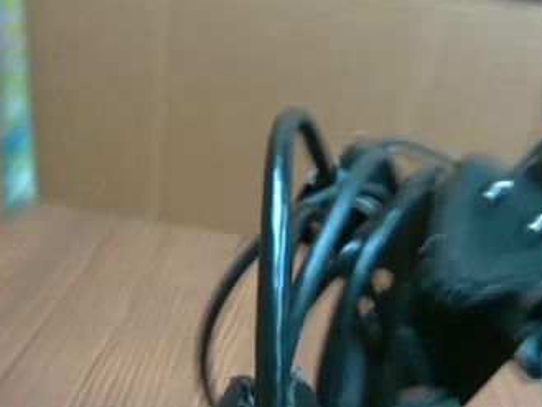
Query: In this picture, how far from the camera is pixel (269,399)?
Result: 8.2 cm
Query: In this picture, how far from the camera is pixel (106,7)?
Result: 78.1 cm
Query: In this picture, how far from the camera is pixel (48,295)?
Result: 70.5 cm
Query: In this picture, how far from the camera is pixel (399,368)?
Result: 24.4 cm
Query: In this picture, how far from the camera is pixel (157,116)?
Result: 84.2 cm
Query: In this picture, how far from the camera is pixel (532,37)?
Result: 73.6 cm
